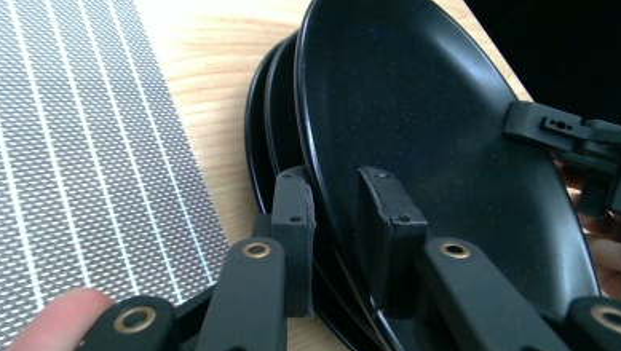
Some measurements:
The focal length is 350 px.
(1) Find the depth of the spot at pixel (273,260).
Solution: 68 mm.
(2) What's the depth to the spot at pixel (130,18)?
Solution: 167 mm.
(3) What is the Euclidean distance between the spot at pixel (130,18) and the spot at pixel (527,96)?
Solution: 483 mm.
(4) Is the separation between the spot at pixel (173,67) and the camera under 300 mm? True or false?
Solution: True.
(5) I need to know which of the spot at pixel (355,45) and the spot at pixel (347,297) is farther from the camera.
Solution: The spot at pixel (355,45).
